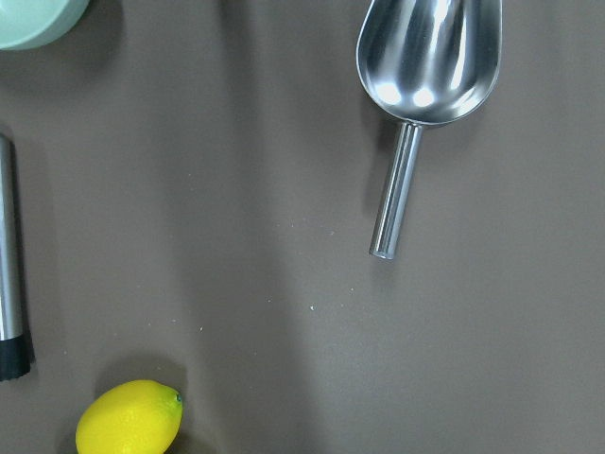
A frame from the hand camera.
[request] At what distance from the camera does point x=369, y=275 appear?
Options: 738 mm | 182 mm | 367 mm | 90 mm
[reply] 367 mm
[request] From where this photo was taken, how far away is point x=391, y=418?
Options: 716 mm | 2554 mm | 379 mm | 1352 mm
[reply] 379 mm
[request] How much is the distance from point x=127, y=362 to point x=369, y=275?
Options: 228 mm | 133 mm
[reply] 228 mm
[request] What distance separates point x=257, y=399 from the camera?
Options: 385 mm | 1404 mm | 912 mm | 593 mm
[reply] 385 mm
